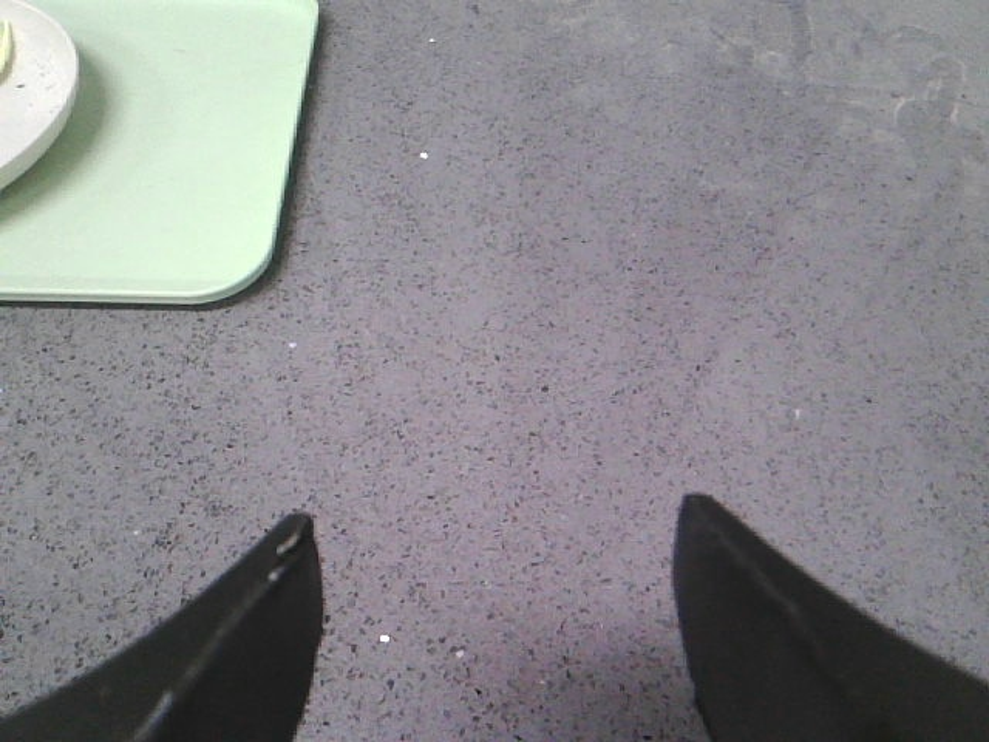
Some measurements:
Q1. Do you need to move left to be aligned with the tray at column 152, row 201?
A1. Yep

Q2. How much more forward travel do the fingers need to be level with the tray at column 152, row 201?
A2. 29.9 cm

